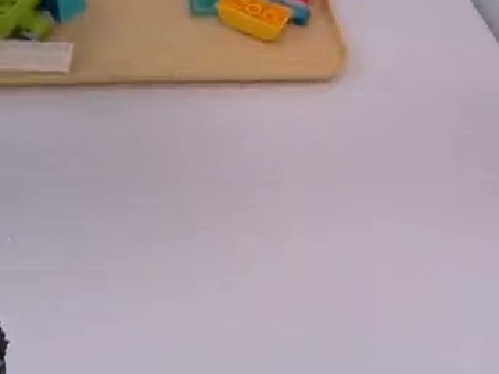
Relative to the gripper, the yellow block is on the left.
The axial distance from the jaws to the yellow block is 17.3 inches.
